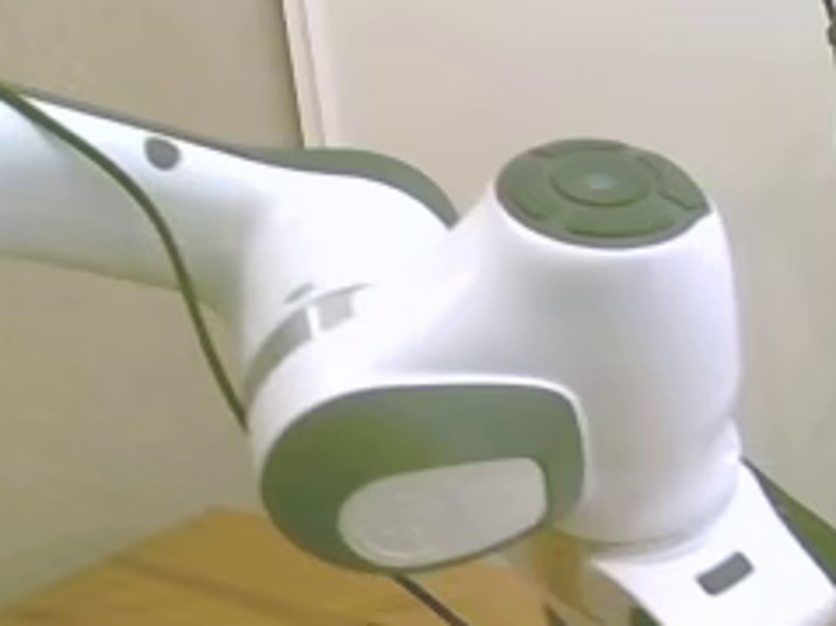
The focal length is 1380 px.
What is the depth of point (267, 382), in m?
0.474
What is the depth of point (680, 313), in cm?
44.3
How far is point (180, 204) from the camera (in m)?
0.510
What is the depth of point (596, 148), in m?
0.467
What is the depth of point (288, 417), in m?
0.452
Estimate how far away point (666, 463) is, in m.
0.481
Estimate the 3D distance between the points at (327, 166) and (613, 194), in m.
0.139
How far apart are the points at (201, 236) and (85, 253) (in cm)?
4.3
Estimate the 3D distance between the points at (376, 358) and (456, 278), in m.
0.037
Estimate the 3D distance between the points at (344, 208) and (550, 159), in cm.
9.2
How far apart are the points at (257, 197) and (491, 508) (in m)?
0.155
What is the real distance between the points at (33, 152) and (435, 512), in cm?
18.4
